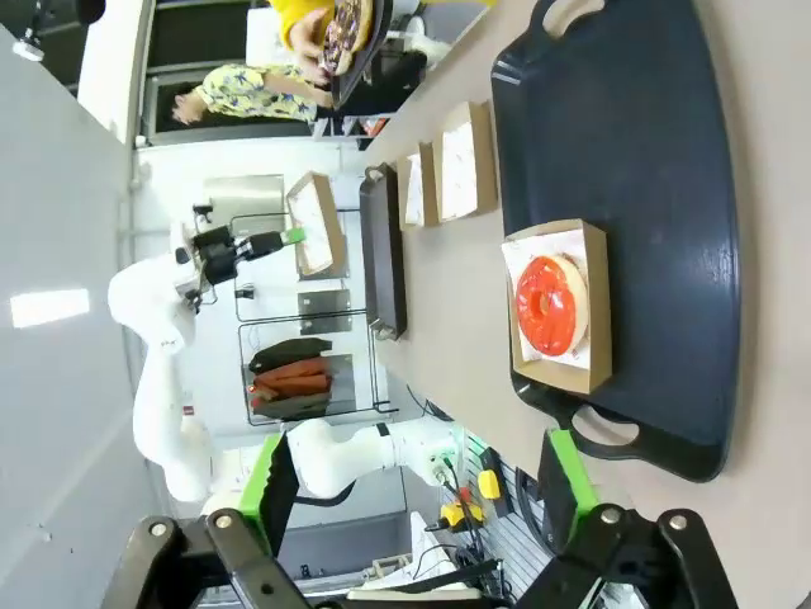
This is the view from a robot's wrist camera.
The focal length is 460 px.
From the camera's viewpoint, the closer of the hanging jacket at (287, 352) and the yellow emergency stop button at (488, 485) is the yellow emergency stop button.
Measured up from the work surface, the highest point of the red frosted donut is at 0.04 m.
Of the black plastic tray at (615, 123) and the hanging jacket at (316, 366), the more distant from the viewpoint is the hanging jacket.
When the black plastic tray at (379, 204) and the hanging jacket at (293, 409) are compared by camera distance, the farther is the hanging jacket.
